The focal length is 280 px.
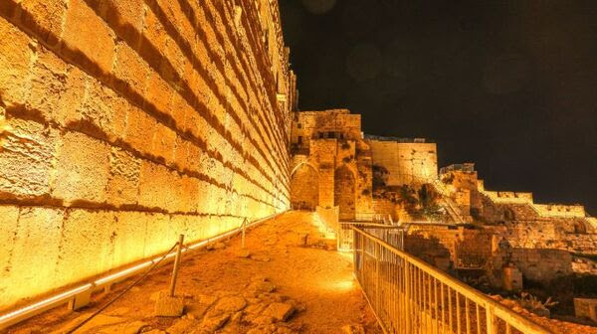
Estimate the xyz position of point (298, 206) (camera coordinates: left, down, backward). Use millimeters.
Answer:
(-54, 4259, -30719)

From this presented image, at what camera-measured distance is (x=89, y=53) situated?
2.34 meters

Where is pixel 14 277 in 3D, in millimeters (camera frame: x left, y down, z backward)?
(1851, 723, -1847)

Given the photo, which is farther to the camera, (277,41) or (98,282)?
(277,41)

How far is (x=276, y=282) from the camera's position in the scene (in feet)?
14.8

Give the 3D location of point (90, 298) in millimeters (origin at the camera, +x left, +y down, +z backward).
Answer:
(1843, 1165, -2506)

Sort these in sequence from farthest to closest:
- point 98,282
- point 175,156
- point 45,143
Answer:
point 175,156, point 98,282, point 45,143

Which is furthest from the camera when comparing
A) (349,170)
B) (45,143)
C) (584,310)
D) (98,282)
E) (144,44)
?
(349,170)

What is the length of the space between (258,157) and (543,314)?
9905mm

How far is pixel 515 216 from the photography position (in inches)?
1344

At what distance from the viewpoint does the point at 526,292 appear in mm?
16469

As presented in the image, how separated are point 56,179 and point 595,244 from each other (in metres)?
47.3

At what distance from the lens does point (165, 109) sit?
352cm

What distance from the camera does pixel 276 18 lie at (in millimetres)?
13102

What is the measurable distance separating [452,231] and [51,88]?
74.5 feet

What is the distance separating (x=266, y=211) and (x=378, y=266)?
7.74m

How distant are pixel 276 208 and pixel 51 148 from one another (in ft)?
39.0

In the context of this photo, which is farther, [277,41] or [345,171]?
[345,171]

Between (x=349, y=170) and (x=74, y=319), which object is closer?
(x=74, y=319)

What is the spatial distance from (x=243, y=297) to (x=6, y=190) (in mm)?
2504

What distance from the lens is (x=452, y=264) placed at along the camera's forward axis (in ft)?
61.9

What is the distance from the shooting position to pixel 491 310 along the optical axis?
1.38 meters

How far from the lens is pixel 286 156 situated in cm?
2155
